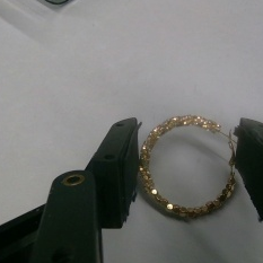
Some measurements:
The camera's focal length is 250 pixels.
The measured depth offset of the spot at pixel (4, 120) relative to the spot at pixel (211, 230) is 3.5 centimeters.
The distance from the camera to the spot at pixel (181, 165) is 11.5 centimeters.
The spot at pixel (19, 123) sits 13.4 centimeters from the camera.
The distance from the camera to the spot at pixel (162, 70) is 14.2 centimeters.
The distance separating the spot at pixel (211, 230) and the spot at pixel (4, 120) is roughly 11.5 centimeters.
